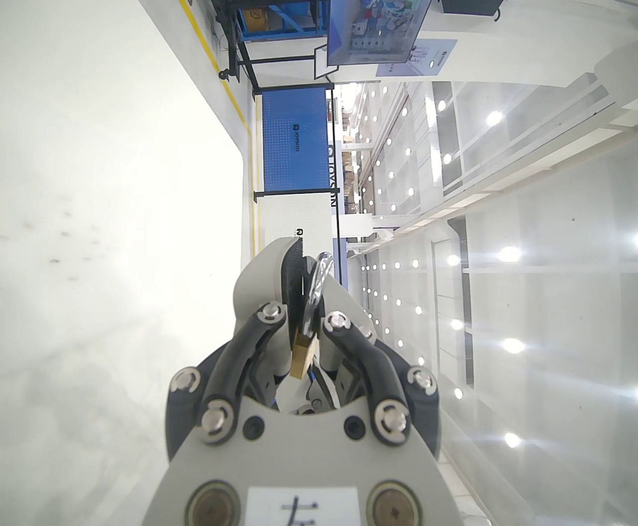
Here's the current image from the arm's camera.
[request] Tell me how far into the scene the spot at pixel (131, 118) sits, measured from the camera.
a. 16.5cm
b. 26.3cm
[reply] b
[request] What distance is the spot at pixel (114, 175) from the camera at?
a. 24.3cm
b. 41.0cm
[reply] a
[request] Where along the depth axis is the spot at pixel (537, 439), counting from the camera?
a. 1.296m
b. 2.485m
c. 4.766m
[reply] c
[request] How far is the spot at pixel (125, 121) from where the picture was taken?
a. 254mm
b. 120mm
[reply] a
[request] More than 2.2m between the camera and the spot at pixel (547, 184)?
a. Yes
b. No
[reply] a
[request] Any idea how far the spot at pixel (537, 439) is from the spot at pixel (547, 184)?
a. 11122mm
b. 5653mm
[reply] b
